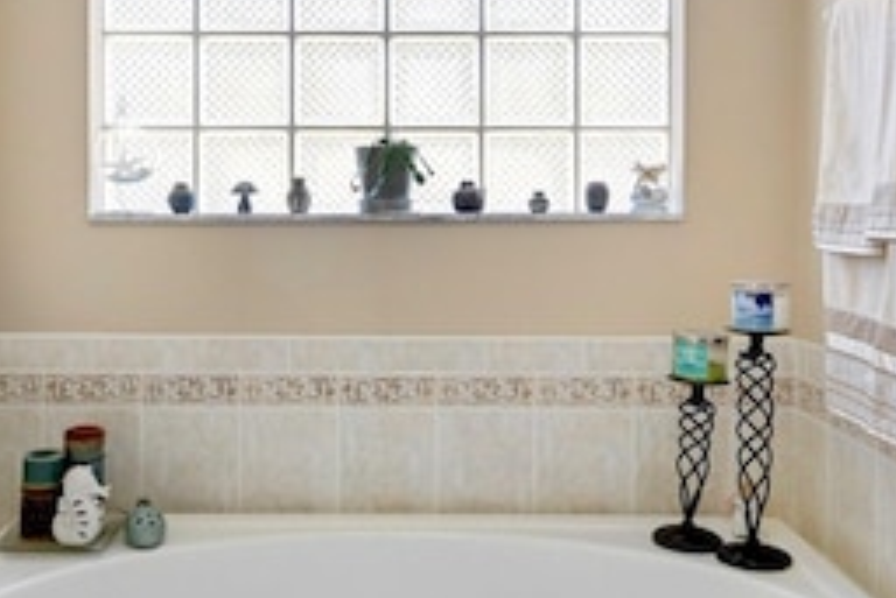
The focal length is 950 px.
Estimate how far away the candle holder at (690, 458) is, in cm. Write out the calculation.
Opposite edges: (687, 382), (686, 555)
True span ≈ 36.1 cm
Span in the image = √((687 − 686)² + (555 − 382)²) = 173 px
Depth = focal length × true span ÷ span in the image = 950 × 36.1 ÷ 173 = 198.2 cm
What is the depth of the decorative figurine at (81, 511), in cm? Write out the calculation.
Opposite edges: (90, 465), (72, 549)
True span ≈ 16.7 cm
Span in the image = √((90 − 72)² + (549 − 465)²) = 86 px
Depth = focal length × true span ÷ span in the image = 950 × 16.7 ÷ 86 = 184.5 cm
